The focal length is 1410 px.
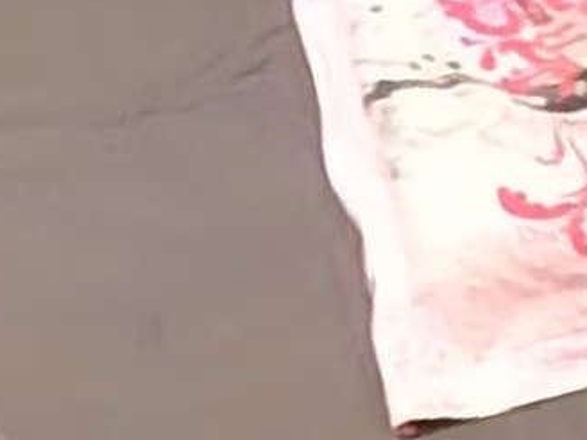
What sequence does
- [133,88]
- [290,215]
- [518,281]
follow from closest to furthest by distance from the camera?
[518,281] < [290,215] < [133,88]

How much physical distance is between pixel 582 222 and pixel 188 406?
1.176 ft

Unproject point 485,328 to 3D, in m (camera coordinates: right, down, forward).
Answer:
(0.160, 0.090, 1.166)

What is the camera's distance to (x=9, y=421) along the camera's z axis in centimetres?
117.6

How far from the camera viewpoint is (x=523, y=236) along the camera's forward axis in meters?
1.19

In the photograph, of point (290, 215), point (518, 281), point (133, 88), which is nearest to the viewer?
point (518, 281)

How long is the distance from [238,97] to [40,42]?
11.56 inches

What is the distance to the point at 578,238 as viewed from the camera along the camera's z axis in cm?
116.8

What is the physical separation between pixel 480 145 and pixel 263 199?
11.19 inches

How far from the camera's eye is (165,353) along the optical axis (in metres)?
1.22

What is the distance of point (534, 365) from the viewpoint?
114.1 cm

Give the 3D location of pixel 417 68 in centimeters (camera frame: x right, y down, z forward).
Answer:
(12.8, -15.6, 144.9)

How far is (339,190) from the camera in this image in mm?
1421

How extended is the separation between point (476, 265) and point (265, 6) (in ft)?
2.07

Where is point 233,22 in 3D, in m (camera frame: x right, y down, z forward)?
(-0.070, -0.237, 1.706)

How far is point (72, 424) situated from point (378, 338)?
9.97 inches

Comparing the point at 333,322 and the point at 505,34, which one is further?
the point at 505,34

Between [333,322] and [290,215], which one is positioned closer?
[333,322]

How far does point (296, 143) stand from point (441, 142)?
0.25 m

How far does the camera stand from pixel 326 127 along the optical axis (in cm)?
149.6

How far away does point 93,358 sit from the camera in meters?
1.23

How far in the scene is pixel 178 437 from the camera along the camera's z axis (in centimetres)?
114.4

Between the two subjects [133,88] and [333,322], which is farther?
[133,88]
